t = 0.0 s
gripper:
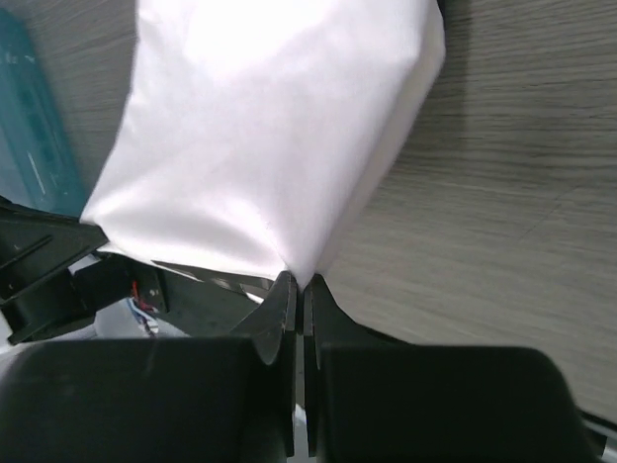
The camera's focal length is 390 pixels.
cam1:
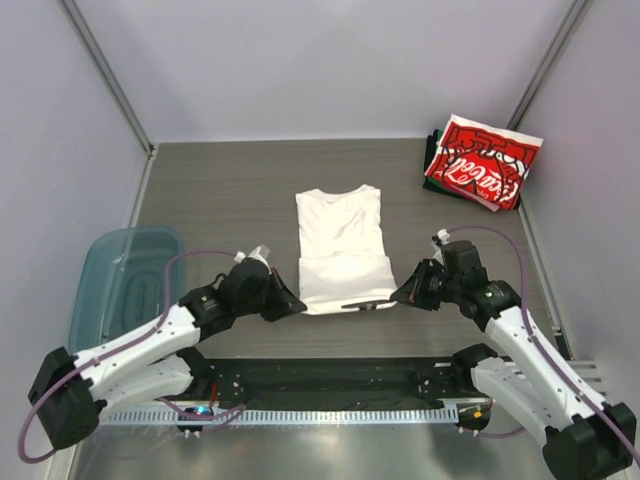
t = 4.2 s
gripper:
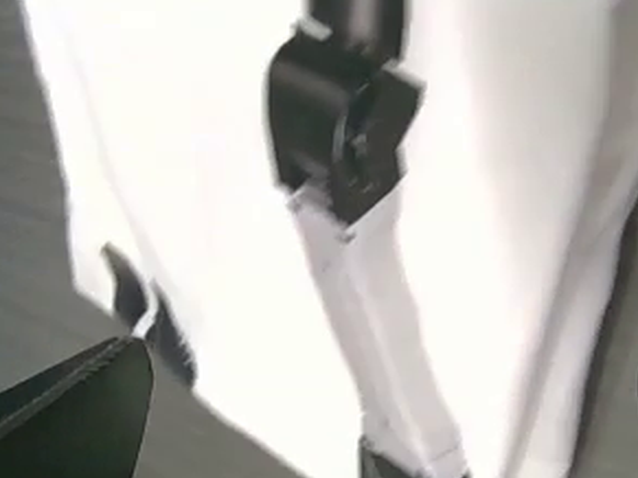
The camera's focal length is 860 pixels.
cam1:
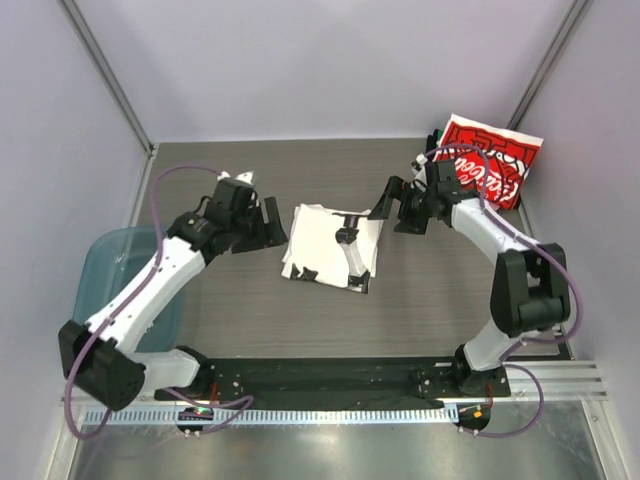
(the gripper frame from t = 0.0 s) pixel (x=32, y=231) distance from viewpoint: 273 millimeters
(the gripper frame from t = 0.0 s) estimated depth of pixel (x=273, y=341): 77 millimeters
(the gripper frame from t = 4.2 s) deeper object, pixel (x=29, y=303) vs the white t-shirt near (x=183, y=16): pixel (x=29, y=303)
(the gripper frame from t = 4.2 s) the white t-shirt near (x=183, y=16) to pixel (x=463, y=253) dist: 117 millimeters
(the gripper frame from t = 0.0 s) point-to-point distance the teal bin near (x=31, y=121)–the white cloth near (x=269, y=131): 498 millimeters
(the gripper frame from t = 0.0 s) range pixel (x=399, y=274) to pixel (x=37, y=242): 254 millimeters
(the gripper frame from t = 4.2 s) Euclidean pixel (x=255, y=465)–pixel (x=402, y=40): 231 millimeters
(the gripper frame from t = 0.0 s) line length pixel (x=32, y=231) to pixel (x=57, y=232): 17 millimeters
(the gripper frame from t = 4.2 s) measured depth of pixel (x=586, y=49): 176 millimeters
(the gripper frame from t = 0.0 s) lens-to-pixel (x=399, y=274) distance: 248 millimeters
